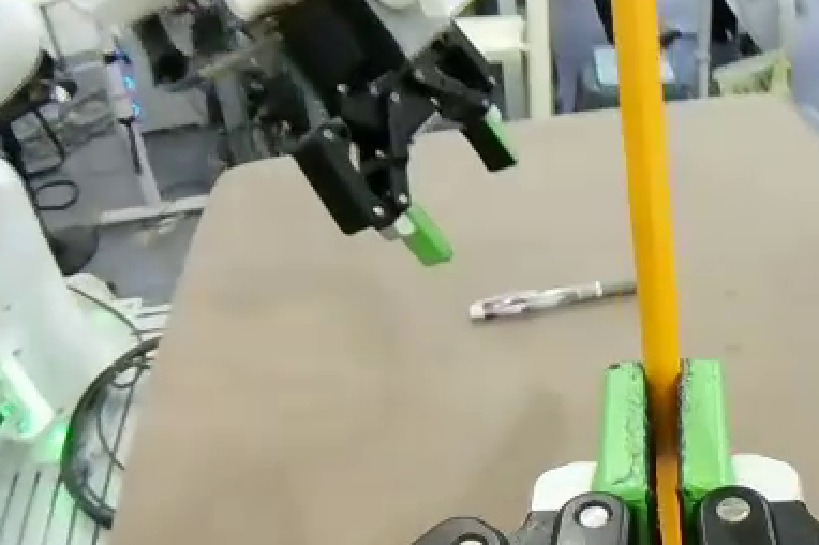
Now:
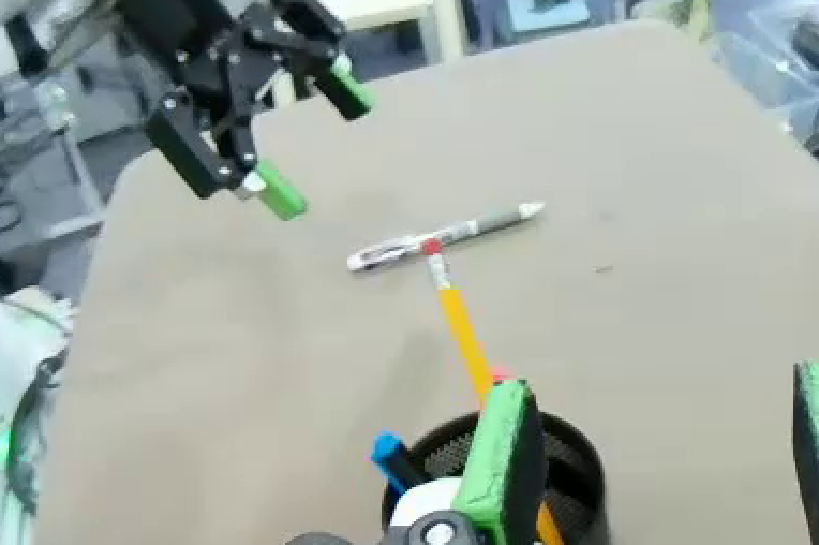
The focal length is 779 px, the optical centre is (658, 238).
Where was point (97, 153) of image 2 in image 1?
[160, 146]
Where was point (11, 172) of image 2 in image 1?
[69, 152]
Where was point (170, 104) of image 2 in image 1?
[328, 135]
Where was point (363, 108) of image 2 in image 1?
[510, 160]
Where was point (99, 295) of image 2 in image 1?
[193, 304]
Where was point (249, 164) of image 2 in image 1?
[402, 206]
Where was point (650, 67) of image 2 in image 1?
[768, 145]
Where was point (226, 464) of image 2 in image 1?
[332, 500]
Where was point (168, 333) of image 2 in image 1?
[269, 356]
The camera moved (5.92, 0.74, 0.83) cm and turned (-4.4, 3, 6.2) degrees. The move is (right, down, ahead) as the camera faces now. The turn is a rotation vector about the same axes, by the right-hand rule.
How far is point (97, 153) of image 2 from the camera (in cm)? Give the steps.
Match in image 1: (160, 146)
Lens distortion: too large to triangulate
Depth by eye ≈ 232.7 cm
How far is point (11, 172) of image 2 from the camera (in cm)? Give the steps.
Match in image 1: (69, 152)
Lens distortion: too large to triangulate
Depth by eye ≈ 216.9 cm
